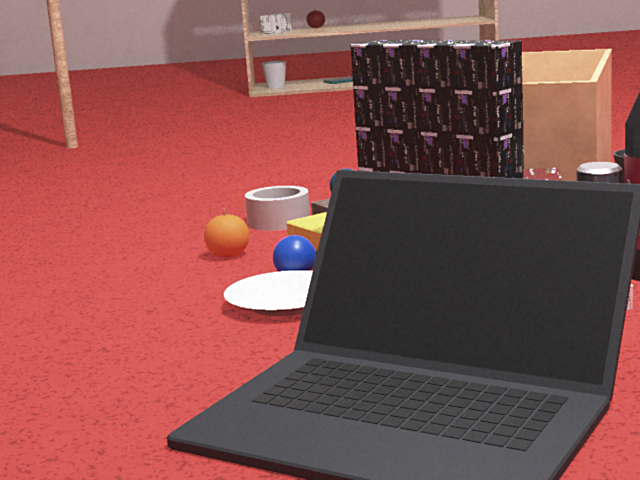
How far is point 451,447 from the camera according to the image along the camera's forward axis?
860 mm

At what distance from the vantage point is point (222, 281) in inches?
54.63

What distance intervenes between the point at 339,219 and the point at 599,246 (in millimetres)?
279

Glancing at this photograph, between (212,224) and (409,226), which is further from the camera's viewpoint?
(212,224)

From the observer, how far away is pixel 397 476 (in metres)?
0.819

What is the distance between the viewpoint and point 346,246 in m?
1.109

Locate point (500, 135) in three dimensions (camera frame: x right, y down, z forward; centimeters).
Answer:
(20.5, -11.9, 120.6)

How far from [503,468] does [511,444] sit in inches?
1.56

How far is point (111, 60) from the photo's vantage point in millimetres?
4436

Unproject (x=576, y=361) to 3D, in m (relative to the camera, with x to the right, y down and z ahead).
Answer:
(0.231, 0.110, 0.957)

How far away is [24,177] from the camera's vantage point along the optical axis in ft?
7.182

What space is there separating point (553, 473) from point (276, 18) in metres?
2.599

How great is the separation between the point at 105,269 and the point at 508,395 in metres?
0.716

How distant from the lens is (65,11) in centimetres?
437.9

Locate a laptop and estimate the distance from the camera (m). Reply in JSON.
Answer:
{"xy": [442, 334], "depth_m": 1.026}

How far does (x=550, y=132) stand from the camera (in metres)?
1.411

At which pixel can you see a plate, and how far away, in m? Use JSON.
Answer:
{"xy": [272, 293], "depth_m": 1.310}

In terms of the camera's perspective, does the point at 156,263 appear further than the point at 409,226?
Yes

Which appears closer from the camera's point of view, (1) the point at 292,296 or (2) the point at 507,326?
(2) the point at 507,326
